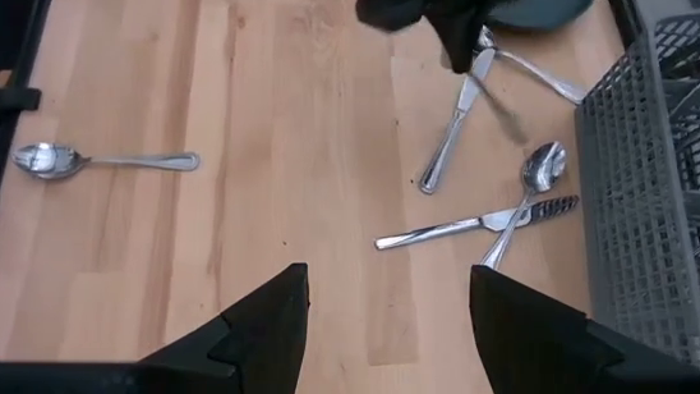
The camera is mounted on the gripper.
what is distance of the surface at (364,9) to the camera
About 34.0 centimetres.
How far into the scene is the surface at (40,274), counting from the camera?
About 39.6 centimetres.
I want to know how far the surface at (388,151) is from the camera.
About 46.0 centimetres.
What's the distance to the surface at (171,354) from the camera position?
About 5.8 centimetres.
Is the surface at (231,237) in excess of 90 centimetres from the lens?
Nope.
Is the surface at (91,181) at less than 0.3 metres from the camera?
Nope.
